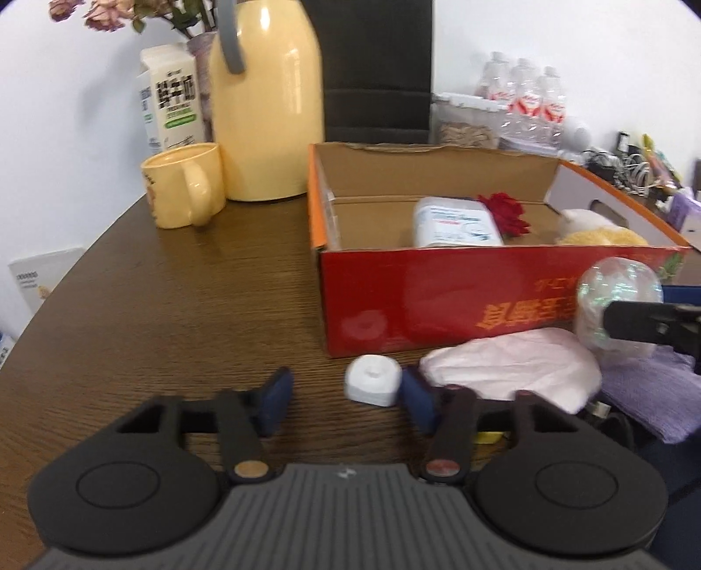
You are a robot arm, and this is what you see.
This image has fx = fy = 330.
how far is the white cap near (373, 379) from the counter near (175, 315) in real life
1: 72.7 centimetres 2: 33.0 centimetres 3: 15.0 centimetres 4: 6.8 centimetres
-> 3
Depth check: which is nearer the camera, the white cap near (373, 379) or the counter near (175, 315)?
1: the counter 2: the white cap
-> 2
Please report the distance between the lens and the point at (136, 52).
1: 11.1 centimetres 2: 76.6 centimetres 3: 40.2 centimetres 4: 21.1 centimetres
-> 3
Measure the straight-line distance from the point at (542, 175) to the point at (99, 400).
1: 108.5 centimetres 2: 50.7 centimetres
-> 2
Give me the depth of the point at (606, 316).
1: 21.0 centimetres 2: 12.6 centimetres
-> 2
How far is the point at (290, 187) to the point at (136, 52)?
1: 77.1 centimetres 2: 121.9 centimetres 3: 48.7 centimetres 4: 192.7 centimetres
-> 3
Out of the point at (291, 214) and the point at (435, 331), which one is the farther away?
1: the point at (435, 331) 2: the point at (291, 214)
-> 2
